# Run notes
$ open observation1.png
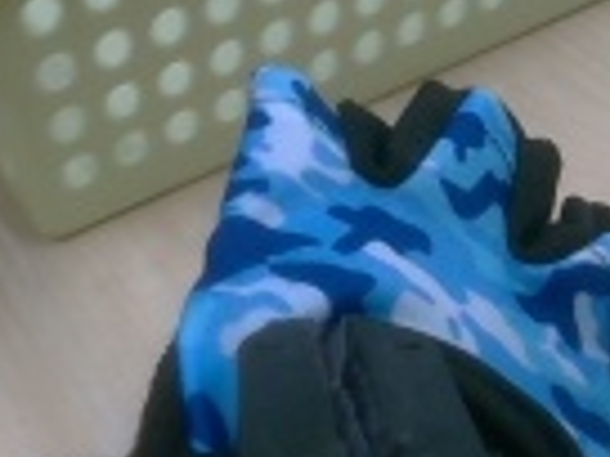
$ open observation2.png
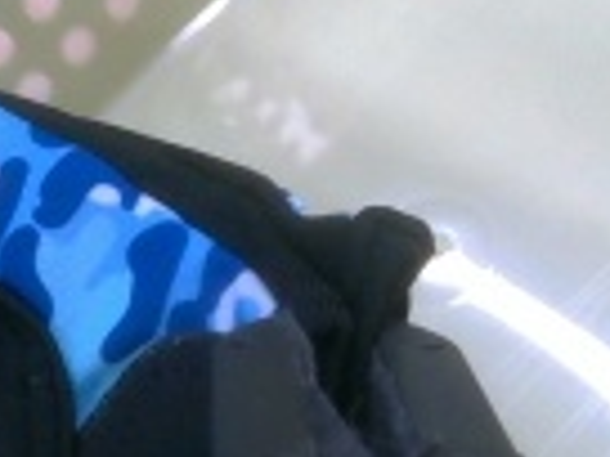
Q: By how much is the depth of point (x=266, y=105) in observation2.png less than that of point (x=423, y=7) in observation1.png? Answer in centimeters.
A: 4.8
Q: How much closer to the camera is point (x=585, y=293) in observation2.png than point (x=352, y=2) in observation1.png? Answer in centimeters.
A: 7.9
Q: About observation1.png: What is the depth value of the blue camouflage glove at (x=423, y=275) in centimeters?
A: 12.4
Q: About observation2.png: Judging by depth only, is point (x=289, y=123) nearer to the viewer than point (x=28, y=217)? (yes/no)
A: No
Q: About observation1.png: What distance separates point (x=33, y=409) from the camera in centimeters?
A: 22.4
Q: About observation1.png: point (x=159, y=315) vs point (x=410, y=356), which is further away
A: point (x=159, y=315)
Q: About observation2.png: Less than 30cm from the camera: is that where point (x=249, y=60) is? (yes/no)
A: Yes
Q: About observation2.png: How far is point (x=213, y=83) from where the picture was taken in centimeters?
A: 24.5
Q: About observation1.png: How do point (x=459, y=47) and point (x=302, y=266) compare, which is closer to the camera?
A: point (x=302, y=266)
